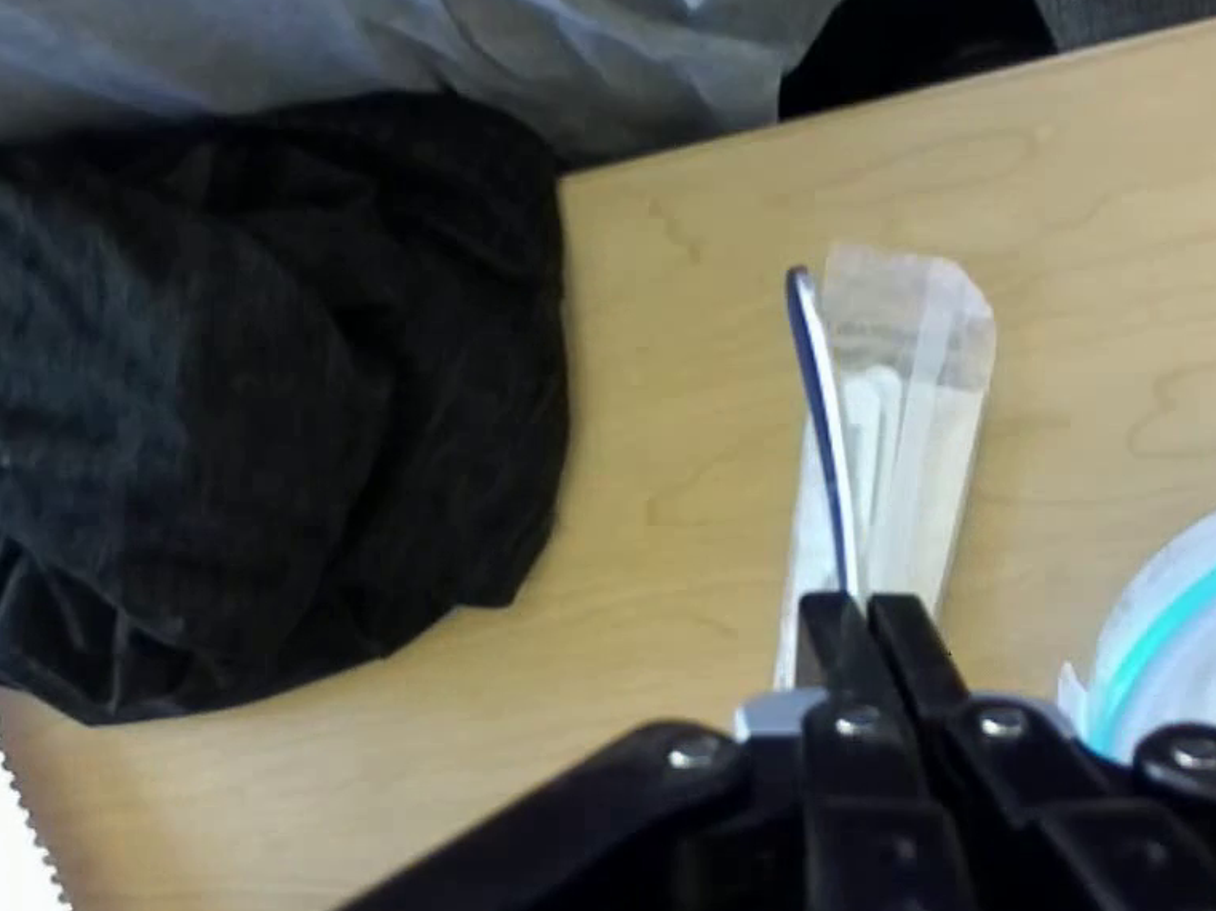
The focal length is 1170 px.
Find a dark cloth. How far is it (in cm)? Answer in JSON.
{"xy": [157, 437], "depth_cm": 32.2}
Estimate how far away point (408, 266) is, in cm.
34.4
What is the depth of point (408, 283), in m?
0.34
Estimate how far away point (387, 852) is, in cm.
45.6
